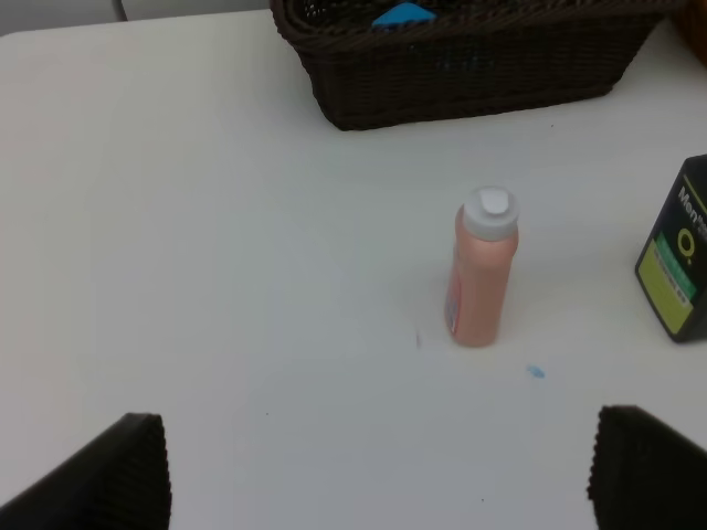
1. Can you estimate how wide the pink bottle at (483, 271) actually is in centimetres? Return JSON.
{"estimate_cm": 3.2}
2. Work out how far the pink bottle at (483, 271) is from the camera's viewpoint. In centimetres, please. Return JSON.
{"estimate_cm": 35.8}
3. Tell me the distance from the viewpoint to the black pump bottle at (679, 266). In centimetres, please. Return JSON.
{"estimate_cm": 38.9}
